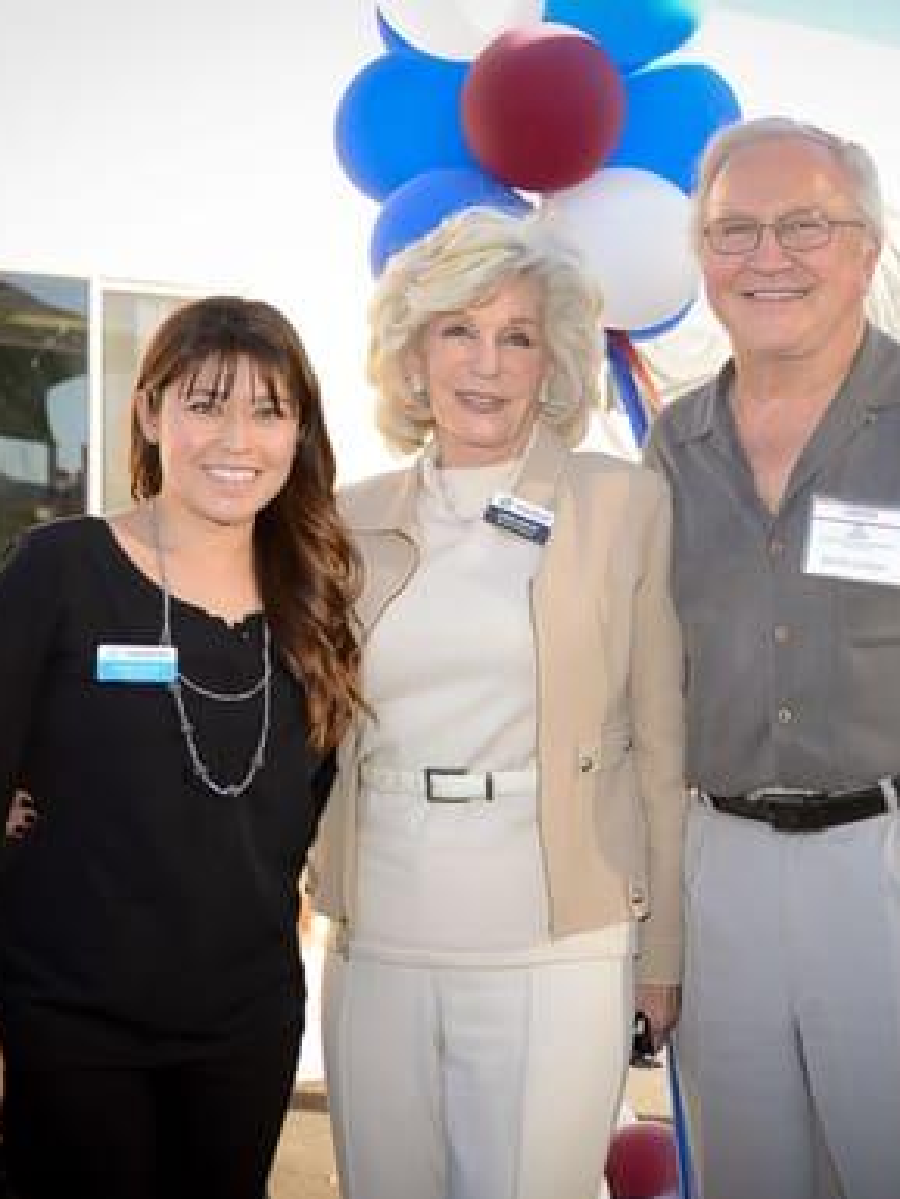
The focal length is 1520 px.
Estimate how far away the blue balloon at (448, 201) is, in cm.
330.9
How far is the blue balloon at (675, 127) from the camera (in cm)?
353.5
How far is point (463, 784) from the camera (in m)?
1.899
